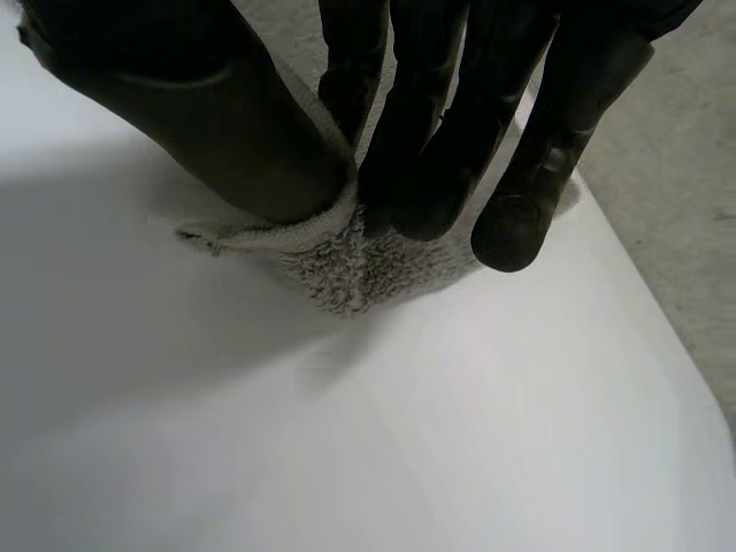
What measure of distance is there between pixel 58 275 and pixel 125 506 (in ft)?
0.190

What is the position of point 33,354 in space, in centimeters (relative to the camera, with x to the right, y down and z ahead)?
(-7.6, 1.9, 10.3)

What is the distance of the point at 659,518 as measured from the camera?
29.8 centimetres

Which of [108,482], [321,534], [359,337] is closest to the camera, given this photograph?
[108,482]

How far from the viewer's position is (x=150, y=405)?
0.375ft

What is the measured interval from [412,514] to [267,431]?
62 millimetres

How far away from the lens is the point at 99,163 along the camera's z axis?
127 millimetres

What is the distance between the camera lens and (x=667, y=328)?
1.811ft

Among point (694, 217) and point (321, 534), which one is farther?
point (694, 217)

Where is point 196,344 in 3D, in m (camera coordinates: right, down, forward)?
(-0.047, 0.020, 0.127)

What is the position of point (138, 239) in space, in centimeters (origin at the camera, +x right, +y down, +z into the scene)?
(-6.3, -0.9, 12.7)

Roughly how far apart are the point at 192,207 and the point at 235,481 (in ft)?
0.263

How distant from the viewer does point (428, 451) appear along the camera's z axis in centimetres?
16.9

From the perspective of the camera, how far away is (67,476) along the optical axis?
10.0cm

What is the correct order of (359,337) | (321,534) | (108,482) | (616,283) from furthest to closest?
1. (616,283)
2. (359,337)
3. (321,534)
4. (108,482)

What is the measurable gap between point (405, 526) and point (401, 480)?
0.047 ft

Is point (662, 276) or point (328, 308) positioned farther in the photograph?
point (662, 276)

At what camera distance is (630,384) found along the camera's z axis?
1.180 ft

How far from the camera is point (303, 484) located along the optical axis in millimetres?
132

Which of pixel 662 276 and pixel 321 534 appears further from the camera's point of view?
pixel 662 276

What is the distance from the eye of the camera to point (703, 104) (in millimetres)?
503

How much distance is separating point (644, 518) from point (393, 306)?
236mm

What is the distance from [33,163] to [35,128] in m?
0.011
